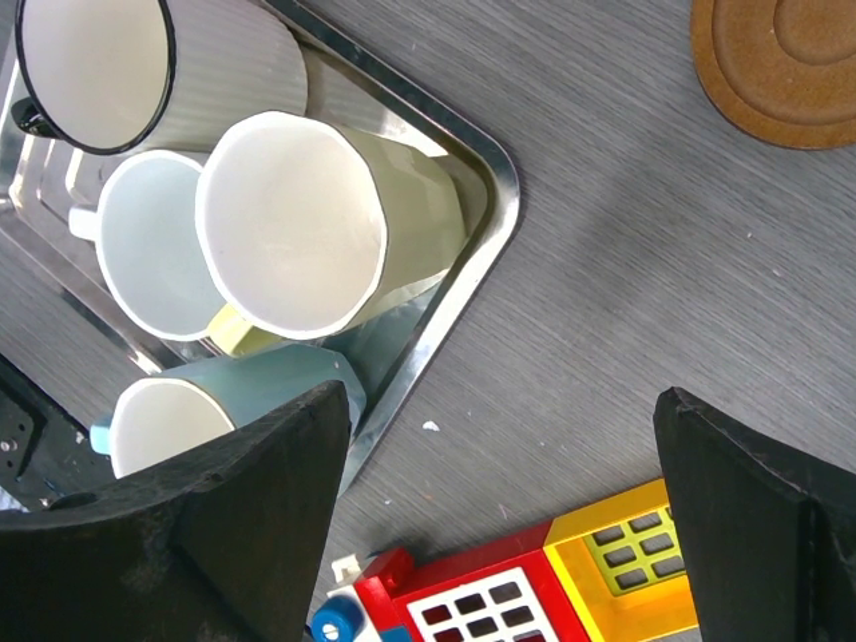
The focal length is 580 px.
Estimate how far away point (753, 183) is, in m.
0.264
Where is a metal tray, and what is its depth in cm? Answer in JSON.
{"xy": [40, 177], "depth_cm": 40.1}
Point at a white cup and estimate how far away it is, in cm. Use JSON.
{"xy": [328, 206], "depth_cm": 25.2}
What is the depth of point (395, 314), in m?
0.334
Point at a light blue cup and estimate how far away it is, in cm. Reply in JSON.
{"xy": [205, 397], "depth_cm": 24.4}
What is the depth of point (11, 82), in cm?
38.0
